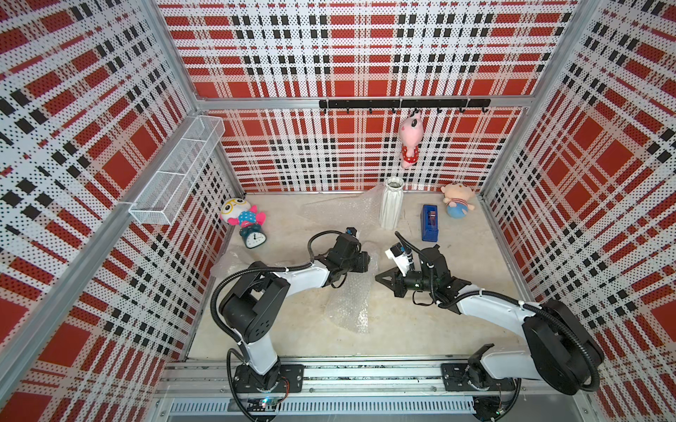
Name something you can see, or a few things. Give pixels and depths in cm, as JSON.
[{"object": "white pink owl plush", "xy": [236, 211], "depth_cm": 107.9}, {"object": "plush doll blue pants", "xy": [457, 197], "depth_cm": 114.5}, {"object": "teal alarm clock", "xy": [253, 236], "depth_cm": 101.6}, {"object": "blue tape dispenser", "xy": [430, 231], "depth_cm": 102.2}, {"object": "pink hanging plush toy", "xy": [410, 141], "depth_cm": 93.9}, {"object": "white wire mesh shelf", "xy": [168, 188], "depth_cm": 72.9}]
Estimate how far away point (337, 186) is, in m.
1.274
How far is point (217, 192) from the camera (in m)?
1.086
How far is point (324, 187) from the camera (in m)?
1.279
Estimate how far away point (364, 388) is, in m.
0.743
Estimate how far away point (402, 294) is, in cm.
73.6
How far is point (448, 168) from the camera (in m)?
1.193
